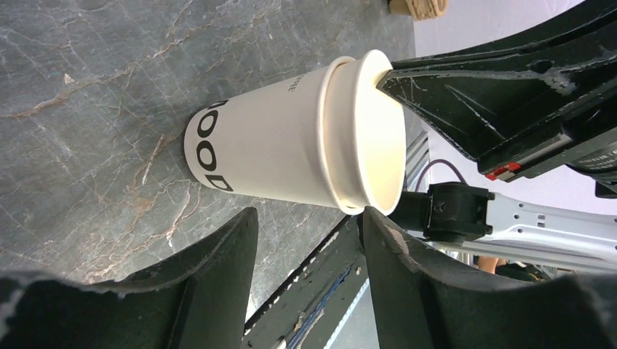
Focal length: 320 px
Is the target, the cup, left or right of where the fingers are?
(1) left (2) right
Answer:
1
